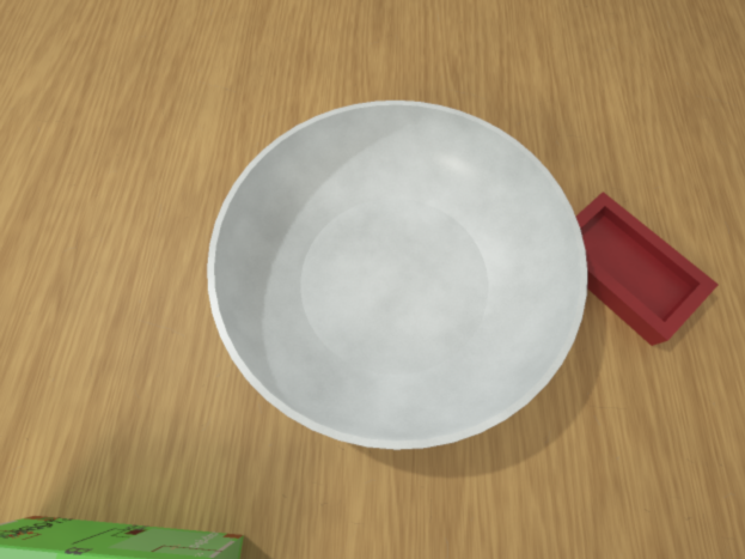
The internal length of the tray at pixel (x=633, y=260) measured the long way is 8 cm.
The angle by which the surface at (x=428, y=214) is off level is 0 deg.
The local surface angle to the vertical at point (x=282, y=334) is 53 deg.
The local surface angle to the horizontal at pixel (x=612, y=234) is 0 deg.
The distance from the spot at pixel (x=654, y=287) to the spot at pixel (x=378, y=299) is 19 cm.
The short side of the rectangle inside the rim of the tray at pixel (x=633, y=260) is 4 cm.
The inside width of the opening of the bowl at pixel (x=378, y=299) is 21 cm.
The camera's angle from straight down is 21 deg.
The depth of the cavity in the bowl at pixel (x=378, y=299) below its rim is 5 cm.
